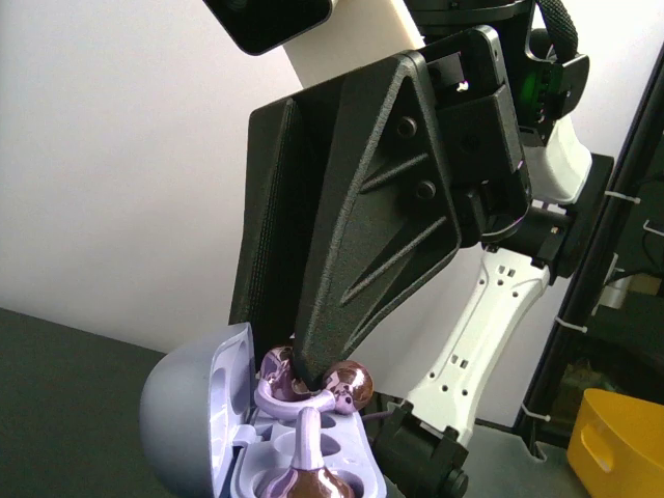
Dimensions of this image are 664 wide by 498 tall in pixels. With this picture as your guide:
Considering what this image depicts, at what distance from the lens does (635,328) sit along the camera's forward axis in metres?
0.711

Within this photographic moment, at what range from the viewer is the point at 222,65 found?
65.8 cm

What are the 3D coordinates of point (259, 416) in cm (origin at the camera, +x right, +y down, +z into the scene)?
(-1.8, 4.2, 11.3)

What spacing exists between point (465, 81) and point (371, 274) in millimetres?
73

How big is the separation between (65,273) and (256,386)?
2.473ft

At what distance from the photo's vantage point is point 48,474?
0.434m

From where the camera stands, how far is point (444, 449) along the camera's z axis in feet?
1.335

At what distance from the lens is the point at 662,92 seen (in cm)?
63.8

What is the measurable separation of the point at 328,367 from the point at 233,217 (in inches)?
24.18

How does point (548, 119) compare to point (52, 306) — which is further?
point (52, 306)

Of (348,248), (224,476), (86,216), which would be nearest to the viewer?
(224,476)

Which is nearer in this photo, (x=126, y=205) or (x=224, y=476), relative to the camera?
(x=224, y=476)

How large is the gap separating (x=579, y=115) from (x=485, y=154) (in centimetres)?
60.8

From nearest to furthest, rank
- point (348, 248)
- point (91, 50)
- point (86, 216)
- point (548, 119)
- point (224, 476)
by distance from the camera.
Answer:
point (224, 476) < point (348, 248) < point (548, 119) < point (91, 50) < point (86, 216)

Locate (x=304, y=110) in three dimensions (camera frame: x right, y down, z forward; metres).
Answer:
(-0.009, -0.045, 0.148)

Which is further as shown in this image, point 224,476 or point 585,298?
point 585,298

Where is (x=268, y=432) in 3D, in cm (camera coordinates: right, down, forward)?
(-1.6, 4.4, 10.8)

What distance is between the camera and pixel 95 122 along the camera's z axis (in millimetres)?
684

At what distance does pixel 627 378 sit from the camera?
72.9 centimetres

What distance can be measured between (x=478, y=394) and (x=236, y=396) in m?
0.380

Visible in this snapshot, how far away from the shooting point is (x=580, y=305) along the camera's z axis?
2.303 ft

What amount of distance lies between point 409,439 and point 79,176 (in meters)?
0.628

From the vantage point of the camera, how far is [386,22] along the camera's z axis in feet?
0.454
